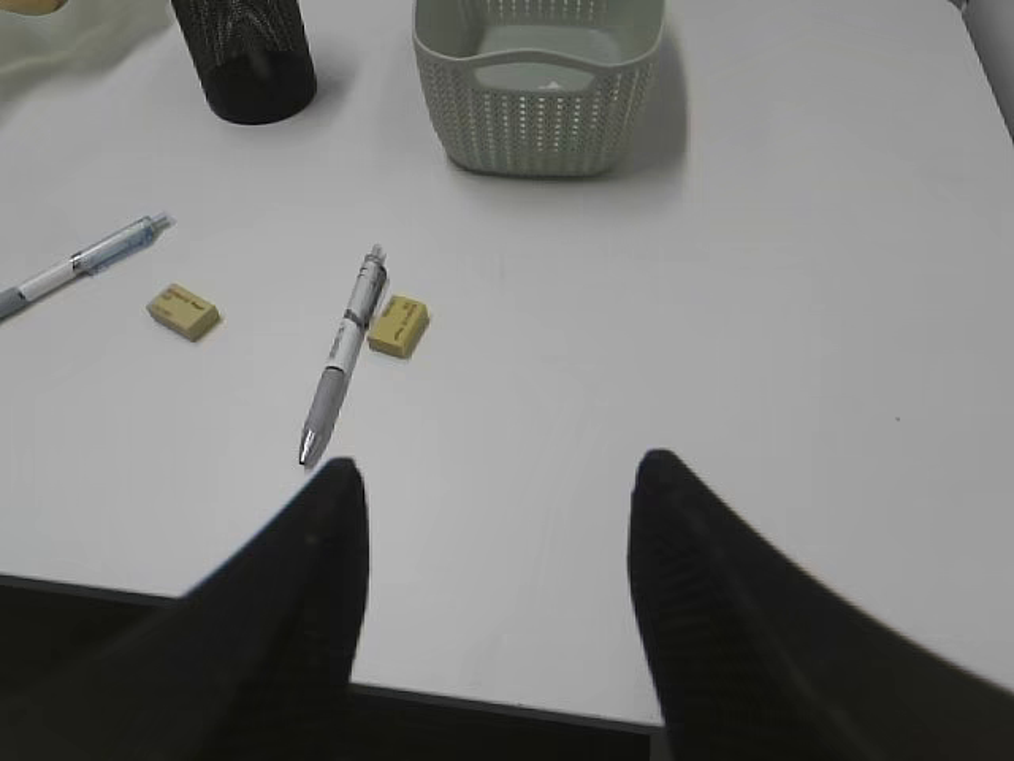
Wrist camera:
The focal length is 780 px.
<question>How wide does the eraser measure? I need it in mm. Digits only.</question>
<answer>26</answer>
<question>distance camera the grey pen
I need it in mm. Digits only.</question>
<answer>404</answer>
